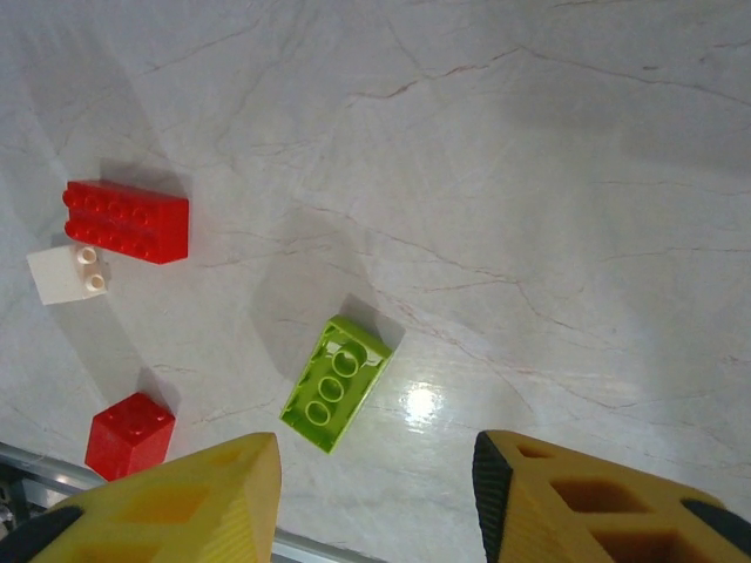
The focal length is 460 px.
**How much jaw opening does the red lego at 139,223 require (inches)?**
1.3

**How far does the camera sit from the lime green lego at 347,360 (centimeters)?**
21.1

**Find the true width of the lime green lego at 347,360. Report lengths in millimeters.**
32

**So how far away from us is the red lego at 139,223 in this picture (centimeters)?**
22.0

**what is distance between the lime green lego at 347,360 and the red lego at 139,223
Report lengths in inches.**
4.7

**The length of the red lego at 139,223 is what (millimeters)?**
65

